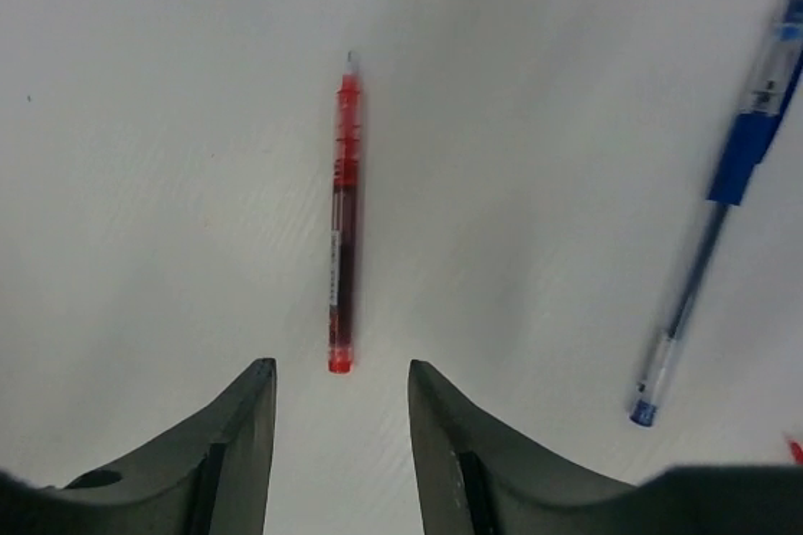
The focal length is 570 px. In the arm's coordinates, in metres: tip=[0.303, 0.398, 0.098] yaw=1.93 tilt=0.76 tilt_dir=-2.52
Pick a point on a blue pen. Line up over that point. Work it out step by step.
Blue pen: pixel (766, 98)
Spot straight below the gripper: (393, 317)
Gap right in the image ≈ 0.124 m
Gap up in the image ≈ 0.078 m
Image right, in the arm's axes = (cos(yaw), sin(yaw)) = (cos(1.93), sin(1.93)) = (-0.352, 0.936)
Image up, in the arm's axes = (-sin(yaw), cos(yaw)) = (-0.936, -0.352)
Move = gap right × image right + gap up × image up = 0.124 × (-0.352, 0.936) + 0.078 × (-0.936, -0.352) = (-0.117, 0.089) m
Goal = tip + move = (0.303, 0.398) + (-0.117, 0.089) = (0.186, 0.487) m
Distance to move = √((-0.117)² + 0.089²) = 0.147 m
Lined up before the move (within 0.02 m)? 0.147 ≥ 0.02, so no
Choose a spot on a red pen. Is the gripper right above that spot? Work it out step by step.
Red pen: pixel (350, 91)
Spot straight below the gripper: (393, 317)
Gap right in the image ≈ -0.014 m
Gap up in the image ≈ 0.088 m
Image right, in the arm's axes = (cos(yaw), sin(yaw)) = (cos(1.93), sin(1.93)) = (-0.352, 0.936)
Image up, in the arm's axes = (-sin(yaw), cos(yaw)) = (-0.936, -0.352)
Move = gap right × image right + gap up × image up = -0.014 × (-0.352, 0.936) + 0.088 × (-0.936, -0.352) = (-0.077, -0.044) m
Goal = tip + move = (0.303, 0.398) + (-0.077, -0.044) = (0.226, 0.354) m
Distance to move = √((-0.077)² + (-0.044)²) = 0.089 m
Lined up (within 0.02 m)? 0.089 ≥ 0.02, so no
